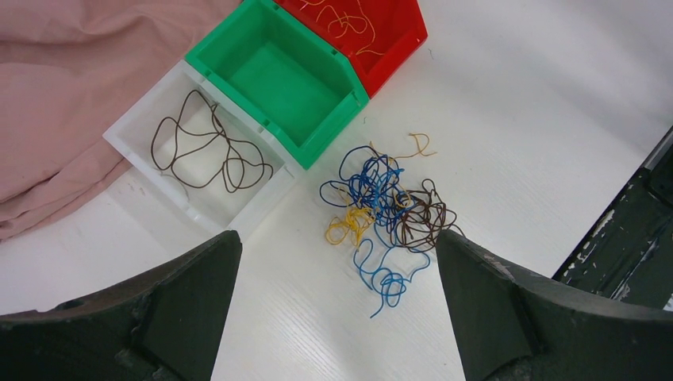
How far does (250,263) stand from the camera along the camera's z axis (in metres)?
0.416

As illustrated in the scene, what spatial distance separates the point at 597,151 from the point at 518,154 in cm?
10.8

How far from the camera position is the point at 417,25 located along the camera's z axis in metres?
0.430

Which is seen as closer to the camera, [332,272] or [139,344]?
[139,344]

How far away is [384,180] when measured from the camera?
437mm

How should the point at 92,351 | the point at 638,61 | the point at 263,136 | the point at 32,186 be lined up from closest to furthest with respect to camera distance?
the point at 92,351, the point at 263,136, the point at 32,186, the point at 638,61

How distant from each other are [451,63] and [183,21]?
36.9 cm

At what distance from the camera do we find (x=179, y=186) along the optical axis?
42.5 cm

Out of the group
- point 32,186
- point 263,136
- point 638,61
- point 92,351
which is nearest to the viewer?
point 92,351

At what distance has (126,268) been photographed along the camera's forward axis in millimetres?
410

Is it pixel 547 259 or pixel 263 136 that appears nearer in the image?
pixel 263 136

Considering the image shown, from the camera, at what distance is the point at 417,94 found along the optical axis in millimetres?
463

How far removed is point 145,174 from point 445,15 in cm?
44.3

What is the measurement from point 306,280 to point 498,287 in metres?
0.345

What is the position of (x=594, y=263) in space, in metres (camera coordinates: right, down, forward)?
(0.316, 0.089, 0.425)

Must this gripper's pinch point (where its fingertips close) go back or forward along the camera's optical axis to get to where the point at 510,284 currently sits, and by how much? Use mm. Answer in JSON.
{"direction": "back", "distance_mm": 64}

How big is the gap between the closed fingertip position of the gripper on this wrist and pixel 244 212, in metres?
0.260

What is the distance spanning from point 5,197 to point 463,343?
0.503 metres

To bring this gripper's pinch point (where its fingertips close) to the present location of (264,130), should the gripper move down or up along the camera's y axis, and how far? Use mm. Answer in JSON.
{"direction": "up", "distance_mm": 84}

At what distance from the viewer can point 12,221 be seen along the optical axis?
0.388 metres

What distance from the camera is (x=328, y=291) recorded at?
41.2 cm

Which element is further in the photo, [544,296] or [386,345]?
[386,345]

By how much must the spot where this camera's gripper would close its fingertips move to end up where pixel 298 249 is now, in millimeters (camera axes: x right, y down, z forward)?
(-51, 52, 271)

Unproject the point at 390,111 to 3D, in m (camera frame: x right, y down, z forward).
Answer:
(0.064, -0.107, 0.458)

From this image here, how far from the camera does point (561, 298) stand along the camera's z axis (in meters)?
0.074

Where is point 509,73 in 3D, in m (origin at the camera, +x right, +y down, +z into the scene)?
(0.232, -0.164, 0.472)

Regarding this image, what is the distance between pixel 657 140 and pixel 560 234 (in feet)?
0.640
